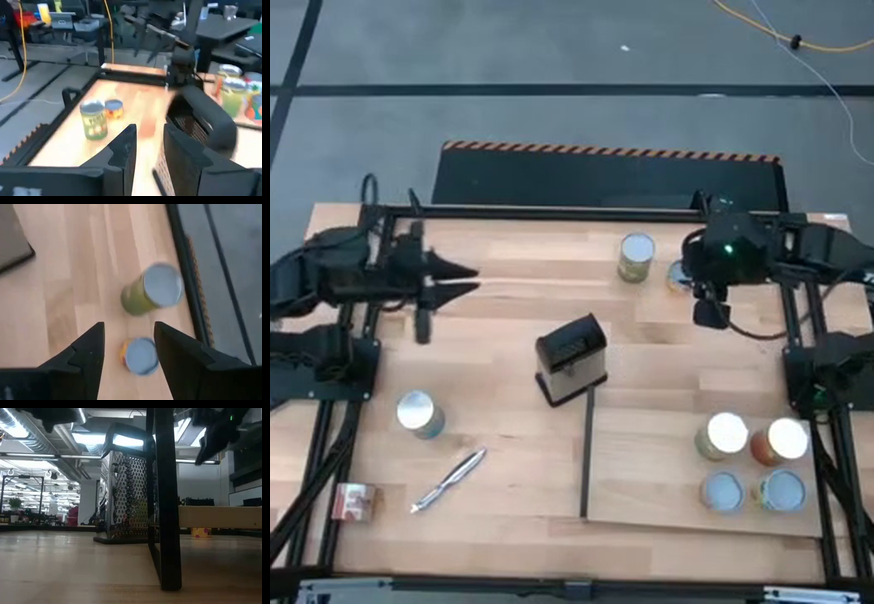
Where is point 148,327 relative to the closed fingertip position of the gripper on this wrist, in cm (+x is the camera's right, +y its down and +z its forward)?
(3.3, 3.2, 24.1)

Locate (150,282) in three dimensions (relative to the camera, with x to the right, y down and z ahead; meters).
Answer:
(0.027, -0.028, 0.262)

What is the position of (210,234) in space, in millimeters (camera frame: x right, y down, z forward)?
(742, -635, 1727)

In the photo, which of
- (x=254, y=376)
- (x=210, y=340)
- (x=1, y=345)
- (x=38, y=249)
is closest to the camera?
(x=254, y=376)

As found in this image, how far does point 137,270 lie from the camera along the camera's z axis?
14.53 inches

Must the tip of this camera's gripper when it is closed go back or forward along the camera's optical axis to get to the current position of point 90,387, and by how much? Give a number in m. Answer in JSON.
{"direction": "back", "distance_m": 0.040}

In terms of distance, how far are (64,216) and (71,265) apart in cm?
10.2

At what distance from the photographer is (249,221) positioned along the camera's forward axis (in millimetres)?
1962

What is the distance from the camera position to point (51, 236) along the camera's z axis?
314 millimetres

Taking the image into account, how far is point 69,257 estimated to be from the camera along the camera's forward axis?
1.047ft

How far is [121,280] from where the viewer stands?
350mm

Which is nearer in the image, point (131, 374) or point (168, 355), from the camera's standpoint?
point (168, 355)

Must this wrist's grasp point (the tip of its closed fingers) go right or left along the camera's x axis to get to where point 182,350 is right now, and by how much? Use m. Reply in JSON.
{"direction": "right", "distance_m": 0.020}

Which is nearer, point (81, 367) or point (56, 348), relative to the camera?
point (81, 367)

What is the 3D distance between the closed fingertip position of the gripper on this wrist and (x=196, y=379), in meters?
0.051

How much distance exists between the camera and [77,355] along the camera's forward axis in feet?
0.206

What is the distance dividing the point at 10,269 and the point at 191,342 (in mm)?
301

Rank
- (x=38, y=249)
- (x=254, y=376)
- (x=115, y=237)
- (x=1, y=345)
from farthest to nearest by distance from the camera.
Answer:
(x=115, y=237) > (x=38, y=249) > (x=1, y=345) > (x=254, y=376)

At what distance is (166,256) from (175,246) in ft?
0.127

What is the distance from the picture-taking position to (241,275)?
1750 mm

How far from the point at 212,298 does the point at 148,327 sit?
4.522 ft

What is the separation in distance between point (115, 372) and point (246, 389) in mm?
287

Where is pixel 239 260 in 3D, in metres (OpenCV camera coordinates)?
(1.032, -0.400, 1.781)

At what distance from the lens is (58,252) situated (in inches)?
12.32

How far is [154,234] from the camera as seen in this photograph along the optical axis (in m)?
0.406

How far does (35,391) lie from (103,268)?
0.321 meters

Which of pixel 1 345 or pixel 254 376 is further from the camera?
pixel 1 345
